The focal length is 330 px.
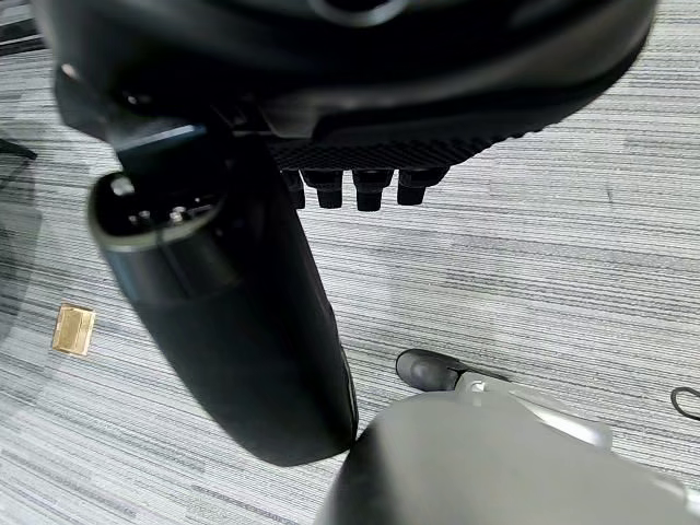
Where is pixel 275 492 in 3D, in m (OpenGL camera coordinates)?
(-0.139, -0.416, -0.621)

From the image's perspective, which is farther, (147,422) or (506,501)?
(147,422)

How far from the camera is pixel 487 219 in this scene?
1.945ft

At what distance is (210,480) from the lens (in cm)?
65.3

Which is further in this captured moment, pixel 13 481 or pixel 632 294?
pixel 13 481

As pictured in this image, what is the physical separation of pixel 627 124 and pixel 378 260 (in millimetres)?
482

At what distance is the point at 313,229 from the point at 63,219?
713 mm

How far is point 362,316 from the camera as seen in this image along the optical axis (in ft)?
2.053

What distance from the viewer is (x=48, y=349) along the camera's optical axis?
812mm

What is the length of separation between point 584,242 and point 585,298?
0.306 ft

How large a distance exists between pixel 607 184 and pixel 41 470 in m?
1.332

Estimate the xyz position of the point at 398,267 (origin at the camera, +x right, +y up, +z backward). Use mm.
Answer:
(94, 10, -621)

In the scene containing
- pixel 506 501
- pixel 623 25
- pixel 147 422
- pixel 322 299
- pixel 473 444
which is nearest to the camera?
pixel 623 25

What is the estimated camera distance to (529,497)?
0.124 meters

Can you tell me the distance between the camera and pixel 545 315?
0.551m

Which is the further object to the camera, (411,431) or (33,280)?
(33,280)

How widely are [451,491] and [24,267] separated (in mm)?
1203

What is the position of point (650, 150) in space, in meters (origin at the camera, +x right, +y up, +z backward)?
(0.502, 0.203, -0.544)

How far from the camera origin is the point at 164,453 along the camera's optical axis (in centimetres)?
68.5

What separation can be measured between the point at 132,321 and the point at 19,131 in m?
0.799

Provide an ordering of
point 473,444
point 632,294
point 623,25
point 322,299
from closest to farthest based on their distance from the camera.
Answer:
point 623,25 → point 322,299 → point 473,444 → point 632,294

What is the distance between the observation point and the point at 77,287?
0.819 meters

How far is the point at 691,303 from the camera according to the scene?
0.505 m
